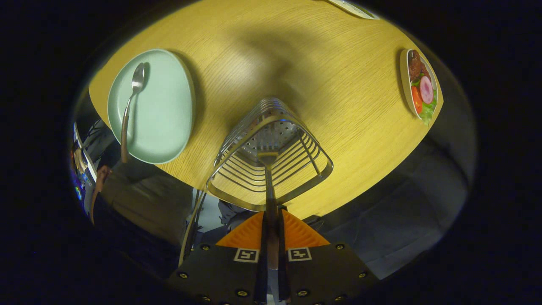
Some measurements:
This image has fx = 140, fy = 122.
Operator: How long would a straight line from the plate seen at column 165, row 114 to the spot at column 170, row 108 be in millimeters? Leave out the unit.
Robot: 16
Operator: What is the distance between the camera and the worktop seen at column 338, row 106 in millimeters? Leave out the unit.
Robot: 168
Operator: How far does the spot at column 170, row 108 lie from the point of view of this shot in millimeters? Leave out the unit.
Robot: 145
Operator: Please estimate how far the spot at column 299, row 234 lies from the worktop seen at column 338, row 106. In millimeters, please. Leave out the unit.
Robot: 185
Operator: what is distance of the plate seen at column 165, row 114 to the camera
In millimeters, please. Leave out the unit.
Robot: 150
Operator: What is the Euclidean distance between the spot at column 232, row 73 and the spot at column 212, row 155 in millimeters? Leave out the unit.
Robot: 149
